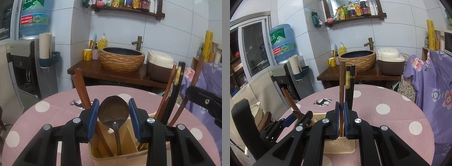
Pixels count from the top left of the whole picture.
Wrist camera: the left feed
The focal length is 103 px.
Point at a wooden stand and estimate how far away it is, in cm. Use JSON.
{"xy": [114, 76], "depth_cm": 70.9}
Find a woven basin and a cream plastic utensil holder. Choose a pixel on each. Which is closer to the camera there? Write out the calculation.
Woven basin: pixel (122, 61), depth ≈ 70.0 cm
Cream plastic utensil holder: pixel (118, 162), depth ≈ 11.2 cm
Comparison: 11.2 < 70.0
Closer to the camera: cream plastic utensil holder
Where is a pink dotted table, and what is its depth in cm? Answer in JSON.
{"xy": [46, 113], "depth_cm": 31.4}
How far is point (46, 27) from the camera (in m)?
0.62
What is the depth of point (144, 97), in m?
0.50
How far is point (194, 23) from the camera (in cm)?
83.7
